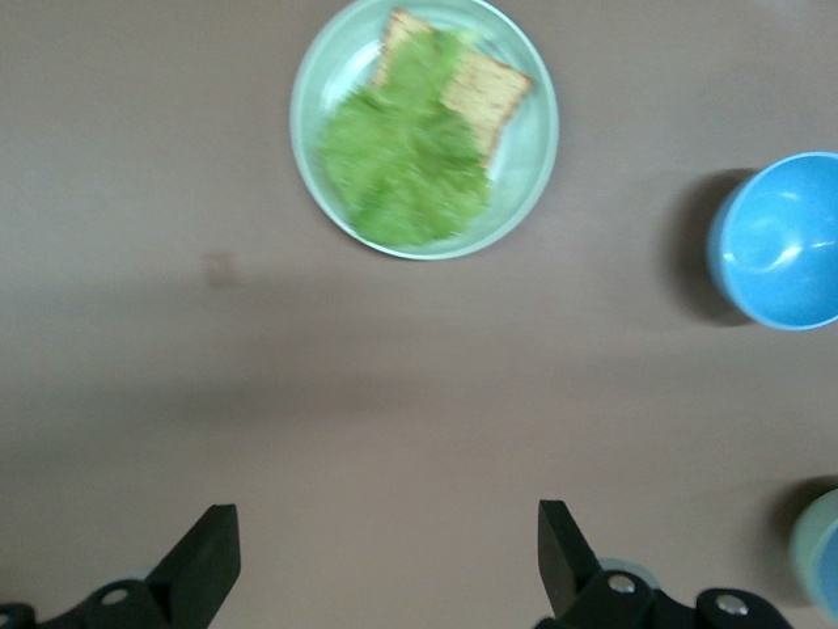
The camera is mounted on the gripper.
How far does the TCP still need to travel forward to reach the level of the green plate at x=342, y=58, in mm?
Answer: 239 mm from the fingertips.
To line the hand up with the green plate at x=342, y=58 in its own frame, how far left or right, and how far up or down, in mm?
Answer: It's 51 mm left and 240 mm up in the gripper's frame.
